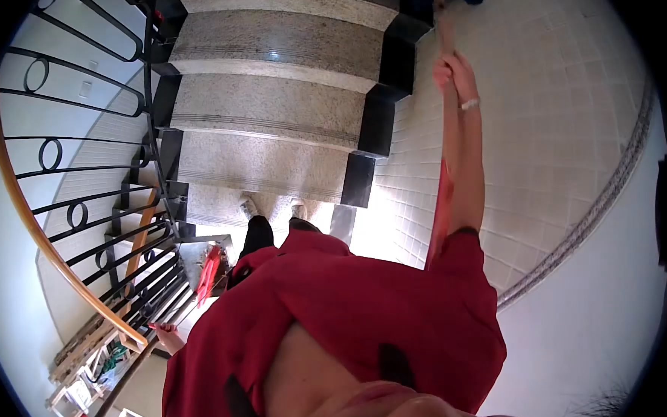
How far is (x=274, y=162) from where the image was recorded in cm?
111.7

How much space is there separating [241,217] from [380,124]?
90.2cm

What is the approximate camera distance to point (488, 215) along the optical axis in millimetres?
414

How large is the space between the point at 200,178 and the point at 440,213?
1.15 meters

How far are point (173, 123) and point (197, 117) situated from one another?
135 mm

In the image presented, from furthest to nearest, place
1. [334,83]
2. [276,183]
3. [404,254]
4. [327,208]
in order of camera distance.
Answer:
[327,208] → [276,183] → [334,83] → [404,254]

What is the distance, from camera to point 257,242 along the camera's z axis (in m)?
0.90

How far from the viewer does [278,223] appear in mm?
1314

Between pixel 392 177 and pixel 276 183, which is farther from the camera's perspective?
pixel 276 183

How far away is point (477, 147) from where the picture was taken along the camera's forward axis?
0.32 metres

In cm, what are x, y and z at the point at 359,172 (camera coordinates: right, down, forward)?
(13.4, -18.4, 117.5)

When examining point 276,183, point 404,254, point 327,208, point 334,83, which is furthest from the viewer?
point 327,208

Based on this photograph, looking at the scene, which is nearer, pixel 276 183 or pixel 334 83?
pixel 334 83

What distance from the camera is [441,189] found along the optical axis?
12.43 inches

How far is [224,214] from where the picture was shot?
1.26 meters

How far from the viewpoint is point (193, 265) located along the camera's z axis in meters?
1.04

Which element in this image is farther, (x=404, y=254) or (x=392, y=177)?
(x=392, y=177)

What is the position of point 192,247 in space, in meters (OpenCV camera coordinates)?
(-0.708, 0.194, 0.998)

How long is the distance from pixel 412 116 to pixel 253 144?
756 millimetres

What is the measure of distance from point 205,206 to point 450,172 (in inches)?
52.35

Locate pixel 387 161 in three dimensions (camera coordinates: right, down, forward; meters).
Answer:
(0.252, -0.222, 1.054)

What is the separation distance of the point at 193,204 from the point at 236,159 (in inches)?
17.68

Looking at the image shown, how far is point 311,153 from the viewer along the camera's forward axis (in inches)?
44.21
